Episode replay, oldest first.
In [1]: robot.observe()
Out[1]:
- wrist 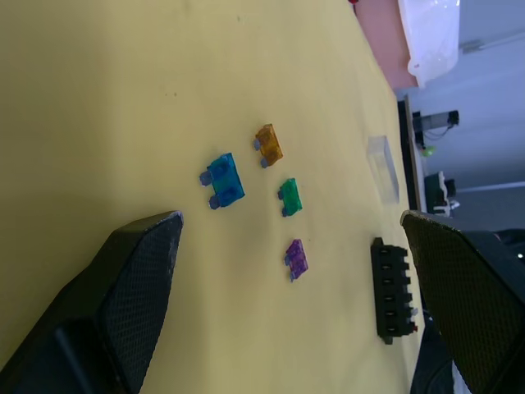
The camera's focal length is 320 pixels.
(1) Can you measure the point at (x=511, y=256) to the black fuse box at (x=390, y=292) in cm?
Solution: 27 cm.
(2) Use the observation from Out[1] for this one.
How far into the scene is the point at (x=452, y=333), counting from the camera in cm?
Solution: 7 cm.
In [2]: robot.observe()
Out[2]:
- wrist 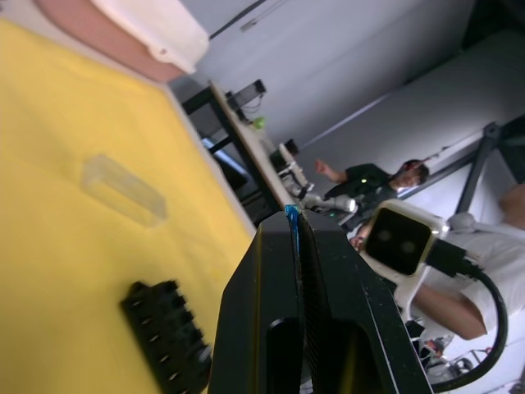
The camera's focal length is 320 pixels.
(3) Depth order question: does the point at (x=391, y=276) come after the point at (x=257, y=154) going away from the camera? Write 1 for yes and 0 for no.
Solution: 0
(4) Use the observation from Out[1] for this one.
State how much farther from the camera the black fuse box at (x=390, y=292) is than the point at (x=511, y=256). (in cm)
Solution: 25 cm.
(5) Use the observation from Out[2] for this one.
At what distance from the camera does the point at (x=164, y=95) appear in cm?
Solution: 64 cm.
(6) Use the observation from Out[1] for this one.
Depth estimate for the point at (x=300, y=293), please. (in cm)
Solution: 18 cm.
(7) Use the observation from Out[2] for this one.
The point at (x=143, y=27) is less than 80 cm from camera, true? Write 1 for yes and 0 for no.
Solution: 1
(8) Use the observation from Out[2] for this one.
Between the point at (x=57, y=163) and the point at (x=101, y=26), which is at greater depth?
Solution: The point at (x=101, y=26).
